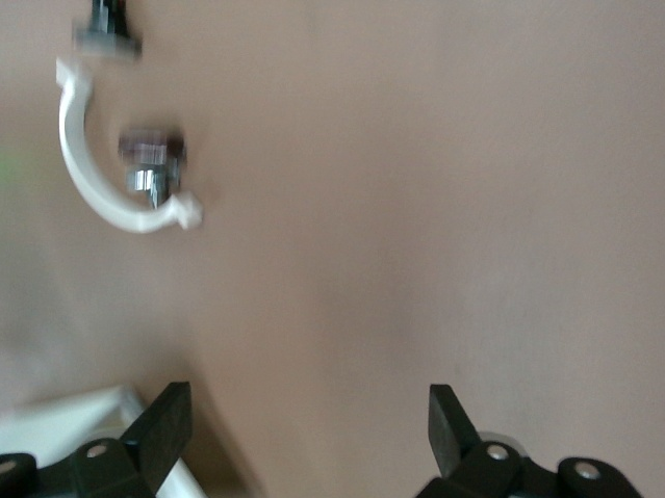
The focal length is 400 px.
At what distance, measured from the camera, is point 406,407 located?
1.416 feet

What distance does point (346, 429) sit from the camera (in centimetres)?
47.4

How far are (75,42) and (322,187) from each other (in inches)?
11.41

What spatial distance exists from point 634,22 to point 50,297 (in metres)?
0.706

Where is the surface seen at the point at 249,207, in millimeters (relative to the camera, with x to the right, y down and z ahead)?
(-83, -42, 405)

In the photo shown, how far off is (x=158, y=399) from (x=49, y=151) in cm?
46.0

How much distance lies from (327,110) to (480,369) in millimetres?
279

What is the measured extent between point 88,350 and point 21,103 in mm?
342

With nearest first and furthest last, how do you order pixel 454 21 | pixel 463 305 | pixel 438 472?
pixel 454 21, pixel 463 305, pixel 438 472

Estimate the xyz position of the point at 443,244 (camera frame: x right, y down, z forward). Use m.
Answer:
(0.097, -0.004, 0.352)

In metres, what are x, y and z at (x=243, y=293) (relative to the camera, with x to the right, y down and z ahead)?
(-0.099, 0.050, 0.449)

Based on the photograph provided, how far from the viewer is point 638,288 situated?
312 millimetres

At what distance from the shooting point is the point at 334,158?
0.357 meters

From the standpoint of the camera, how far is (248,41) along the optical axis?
0.344m

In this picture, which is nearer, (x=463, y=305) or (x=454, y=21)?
(x=454, y=21)

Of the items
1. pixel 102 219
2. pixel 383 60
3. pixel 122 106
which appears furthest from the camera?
pixel 102 219

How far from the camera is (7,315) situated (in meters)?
0.625

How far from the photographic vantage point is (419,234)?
35.6 cm

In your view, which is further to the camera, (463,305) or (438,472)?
(438,472)

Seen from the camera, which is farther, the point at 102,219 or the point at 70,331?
the point at 70,331

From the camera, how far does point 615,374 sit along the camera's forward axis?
1.123ft

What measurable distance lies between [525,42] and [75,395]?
0.764 metres

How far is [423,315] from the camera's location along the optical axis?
0.384 m
